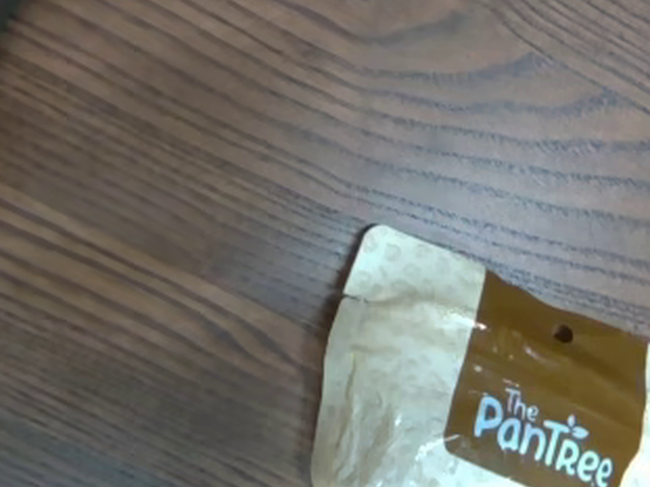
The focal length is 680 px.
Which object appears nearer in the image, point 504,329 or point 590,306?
point 504,329

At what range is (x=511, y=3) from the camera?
24.0 centimetres

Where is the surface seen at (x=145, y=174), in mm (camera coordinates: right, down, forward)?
(-60, -23, 231)

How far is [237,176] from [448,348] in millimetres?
91

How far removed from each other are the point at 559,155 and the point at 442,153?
0.042 m

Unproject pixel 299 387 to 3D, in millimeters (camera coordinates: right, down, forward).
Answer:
(-9, 51, 235)

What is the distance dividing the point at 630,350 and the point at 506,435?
2.52 inches

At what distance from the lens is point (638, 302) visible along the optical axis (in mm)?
245

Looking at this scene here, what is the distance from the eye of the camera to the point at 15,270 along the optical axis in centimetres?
22.8

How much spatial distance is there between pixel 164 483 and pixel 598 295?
0.555ft

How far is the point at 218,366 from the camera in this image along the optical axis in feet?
0.765

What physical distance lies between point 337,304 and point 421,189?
49 millimetres

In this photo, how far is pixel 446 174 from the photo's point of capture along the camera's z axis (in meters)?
0.239

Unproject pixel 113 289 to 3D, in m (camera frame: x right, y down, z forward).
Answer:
(-0.071, 0.016, 0.231)

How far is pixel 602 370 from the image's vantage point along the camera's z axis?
227 millimetres

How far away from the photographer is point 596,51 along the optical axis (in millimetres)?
243

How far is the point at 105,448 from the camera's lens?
0.756 ft

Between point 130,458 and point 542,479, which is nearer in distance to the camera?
point 542,479

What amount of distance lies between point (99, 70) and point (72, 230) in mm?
54

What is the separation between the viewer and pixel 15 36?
228 millimetres
